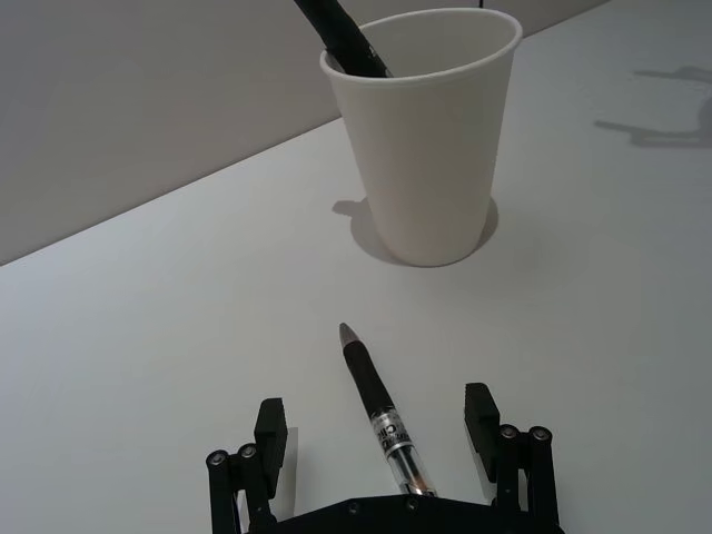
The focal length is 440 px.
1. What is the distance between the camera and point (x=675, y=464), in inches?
6.4 inches.
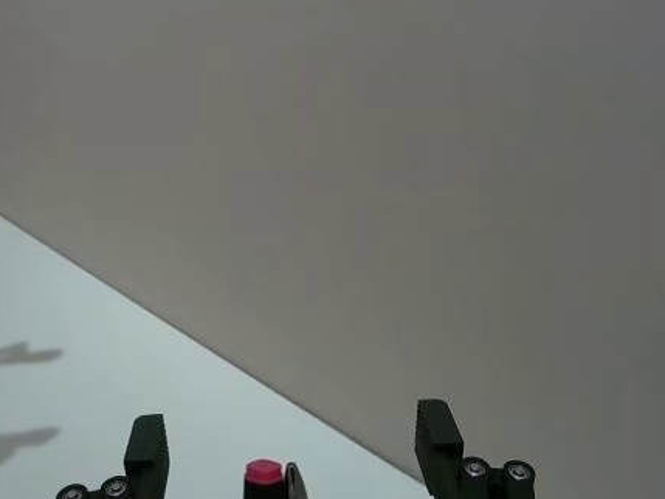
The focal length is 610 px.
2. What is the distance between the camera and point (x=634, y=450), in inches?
12.2 inches.
